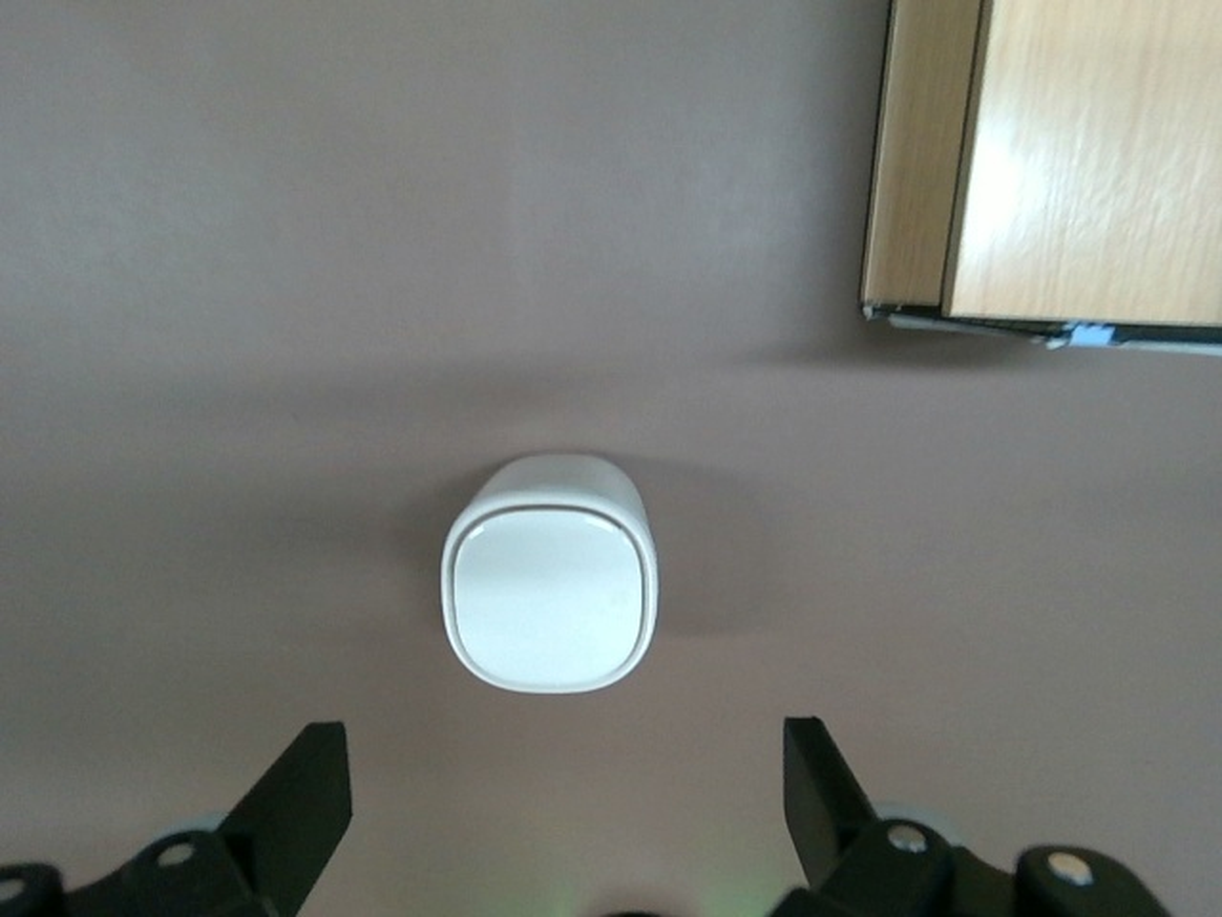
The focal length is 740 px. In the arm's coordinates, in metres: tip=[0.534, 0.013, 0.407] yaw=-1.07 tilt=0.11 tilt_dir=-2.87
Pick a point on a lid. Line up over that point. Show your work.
Lid: pixel (548, 581)
Going straight down, the gripper lands at: (622, 399)
Error right in the image ≈ -0.045 m
Error up in the image ≈ -0.090 m
Image right, in the arm's axes = (cos(yaw), sin(yaw)) = (cos(-1.07), sin(-1.07)) = (0.480, -0.877)
Image up, in the arm's axes = (-sin(yaw), cos(yaw)) = (0.877, 0.480)
Move = error right * image right + error up * image up = -0.045 * (0.480, -0.877) + (-0.090) * (0.877, 0.480) = (-0.101, -0.004) m
New position = tip + move = (0.534, 0.013) + (-0.101, -0.004) = (0.433, 0.009) m
Length of the move = sqrt((-0.101)^2 + (-0.004)^2) = 0.101 m
Already lined up (within 0.02 m)? 0.101 >= 0.02, so no
